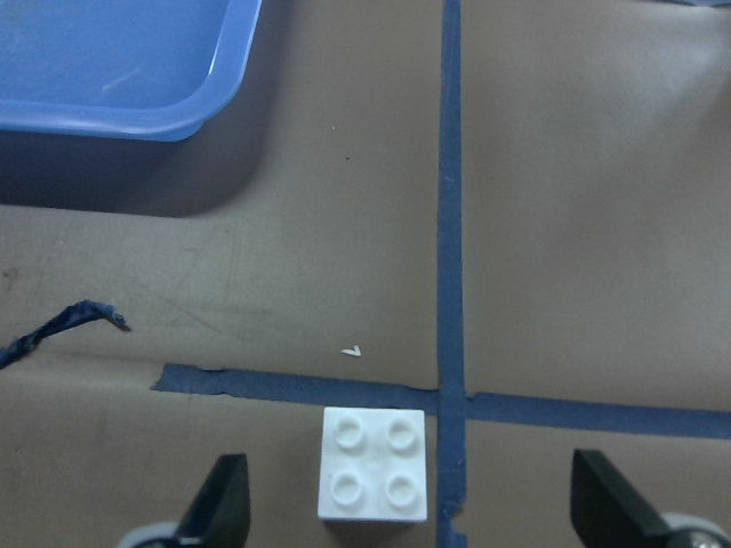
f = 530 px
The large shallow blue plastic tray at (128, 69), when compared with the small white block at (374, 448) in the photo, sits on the left.
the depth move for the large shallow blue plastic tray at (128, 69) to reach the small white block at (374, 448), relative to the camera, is closer
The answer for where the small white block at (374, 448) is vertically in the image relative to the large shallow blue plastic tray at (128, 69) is down.
